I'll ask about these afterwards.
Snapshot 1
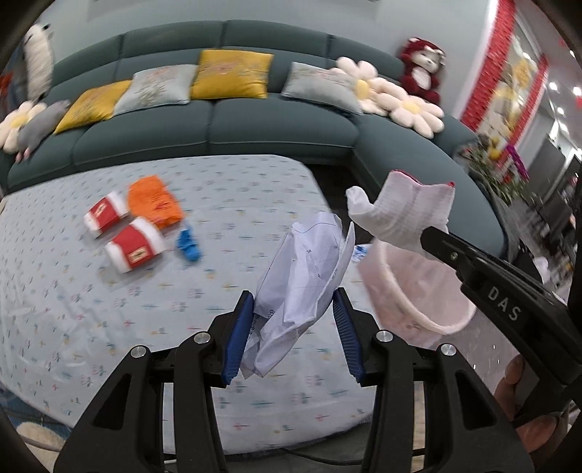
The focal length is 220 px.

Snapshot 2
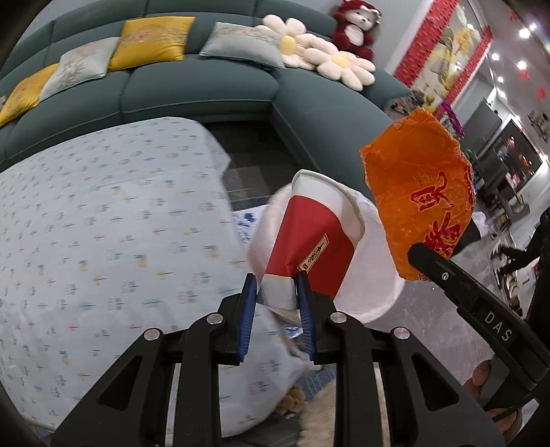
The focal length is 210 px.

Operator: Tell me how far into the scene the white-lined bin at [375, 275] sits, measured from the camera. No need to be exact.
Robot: approximately 374 mm
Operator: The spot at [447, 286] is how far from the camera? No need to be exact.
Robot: approximately 99 mm
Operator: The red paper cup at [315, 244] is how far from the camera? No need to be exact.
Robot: approximately 123 mm
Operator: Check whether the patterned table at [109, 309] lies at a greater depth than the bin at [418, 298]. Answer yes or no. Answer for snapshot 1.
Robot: no
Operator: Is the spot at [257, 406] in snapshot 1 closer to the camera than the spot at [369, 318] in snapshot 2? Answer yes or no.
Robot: yes
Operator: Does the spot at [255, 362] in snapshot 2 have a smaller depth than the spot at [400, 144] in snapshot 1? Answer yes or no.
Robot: yes
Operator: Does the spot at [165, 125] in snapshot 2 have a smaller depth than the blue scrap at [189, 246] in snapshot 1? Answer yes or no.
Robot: no
